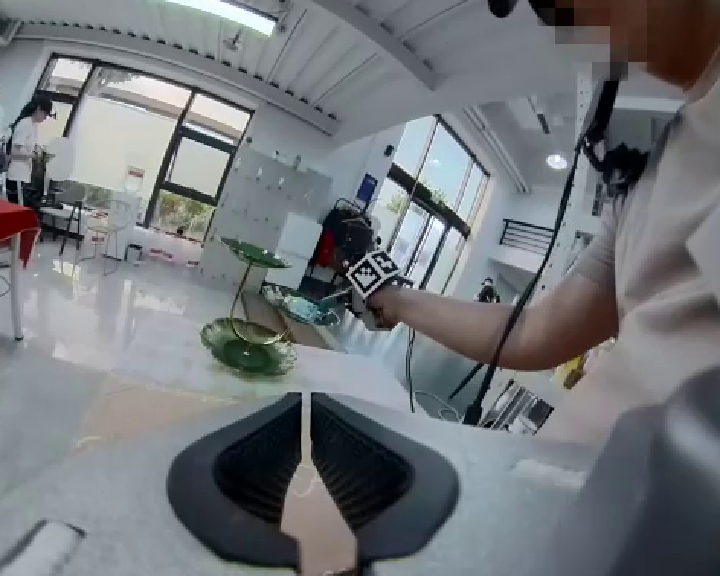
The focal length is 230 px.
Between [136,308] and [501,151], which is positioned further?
[501,151]

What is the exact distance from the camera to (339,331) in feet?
8.657

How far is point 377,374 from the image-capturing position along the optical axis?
79.5cm

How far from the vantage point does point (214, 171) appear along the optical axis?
2718 mm

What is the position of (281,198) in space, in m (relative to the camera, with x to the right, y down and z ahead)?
(-0.996, -1.177, 2.771)

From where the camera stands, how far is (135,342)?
0.351m

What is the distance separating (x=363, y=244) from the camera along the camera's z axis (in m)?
3.366

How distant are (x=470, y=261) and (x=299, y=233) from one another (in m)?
4.742

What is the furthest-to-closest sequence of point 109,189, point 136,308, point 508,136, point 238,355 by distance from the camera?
1. point 508,136
2. point 109,189
3. point 136,308
4. point 238,355

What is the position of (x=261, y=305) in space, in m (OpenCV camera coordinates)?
(-1.193, 0.222, 2.646)

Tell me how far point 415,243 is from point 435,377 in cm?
349.0

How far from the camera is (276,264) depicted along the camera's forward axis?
464mm

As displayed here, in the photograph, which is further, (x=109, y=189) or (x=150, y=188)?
(x=150, y=188)

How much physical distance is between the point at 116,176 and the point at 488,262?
8328 mm

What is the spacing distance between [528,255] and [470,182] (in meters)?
2.405

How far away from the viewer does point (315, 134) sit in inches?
119.18

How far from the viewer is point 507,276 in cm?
643.1

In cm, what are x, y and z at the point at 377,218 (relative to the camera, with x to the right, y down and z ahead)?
(32.9, -121.8, 401.9)

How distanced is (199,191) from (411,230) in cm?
418.2

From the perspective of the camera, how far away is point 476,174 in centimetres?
565.8

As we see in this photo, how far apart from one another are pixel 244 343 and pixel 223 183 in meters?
3.304

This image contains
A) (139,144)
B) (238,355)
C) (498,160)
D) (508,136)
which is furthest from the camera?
(498,160)
